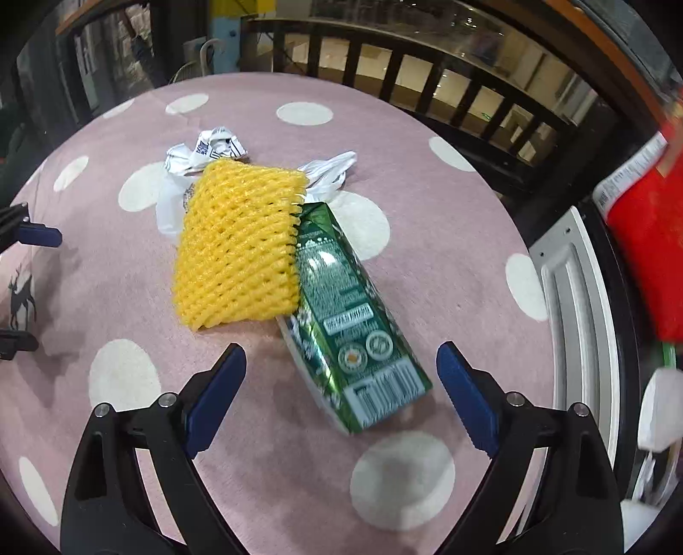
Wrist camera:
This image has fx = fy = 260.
the point at (164, 99) vs the point at (242, 470) nearer:
point at (242, 470)
depth to the point at (544, 208) (centimeters):
74.1
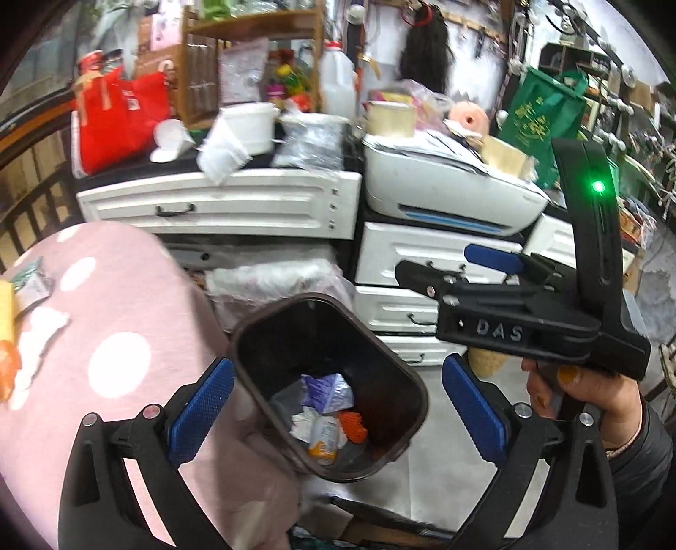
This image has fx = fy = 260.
the point at (371, 369) vs the point at (282, 83) nearer:
point at (371, 369)
depth to the point at (402, 198) (centimeters):
45.8
